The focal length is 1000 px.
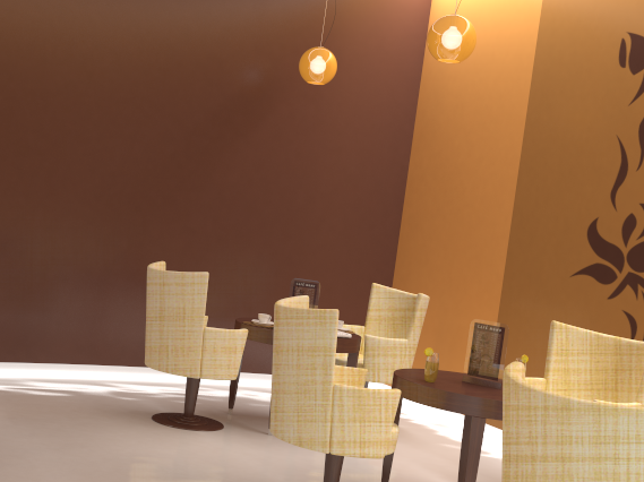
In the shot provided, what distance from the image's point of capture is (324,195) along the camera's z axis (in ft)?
28.3

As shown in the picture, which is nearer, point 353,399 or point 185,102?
point 353,399

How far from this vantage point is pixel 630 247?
659 centimetres

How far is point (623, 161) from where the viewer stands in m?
6.73

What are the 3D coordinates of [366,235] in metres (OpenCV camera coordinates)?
(0.38, -0.04, 8.85)

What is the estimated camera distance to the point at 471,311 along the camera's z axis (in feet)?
26.1

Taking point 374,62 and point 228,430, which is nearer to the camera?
point 228,430

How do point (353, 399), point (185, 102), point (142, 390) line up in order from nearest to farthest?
point (353, 399), point (142, 390), point (185, 102)

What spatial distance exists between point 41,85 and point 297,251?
8.56 feet

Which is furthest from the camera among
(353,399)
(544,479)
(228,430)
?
(228,430)

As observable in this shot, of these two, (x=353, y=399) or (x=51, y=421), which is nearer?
(x=353, y=399)

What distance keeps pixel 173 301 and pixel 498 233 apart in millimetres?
2794

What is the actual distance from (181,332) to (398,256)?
3.23m

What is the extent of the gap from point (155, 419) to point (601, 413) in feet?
13.3

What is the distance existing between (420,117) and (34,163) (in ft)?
11.4

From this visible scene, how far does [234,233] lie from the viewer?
823 cm

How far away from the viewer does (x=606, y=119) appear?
6.92 meters

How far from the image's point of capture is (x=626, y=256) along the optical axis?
6.61m

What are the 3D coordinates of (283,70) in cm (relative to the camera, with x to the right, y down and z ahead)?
(-32, -141, 834)

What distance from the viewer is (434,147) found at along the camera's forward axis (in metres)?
8.69

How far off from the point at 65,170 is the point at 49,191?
204 millimetres

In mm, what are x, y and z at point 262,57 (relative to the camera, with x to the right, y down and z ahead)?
(-494, -1509, 8231)

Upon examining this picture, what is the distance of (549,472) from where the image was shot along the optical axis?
297 centimetres
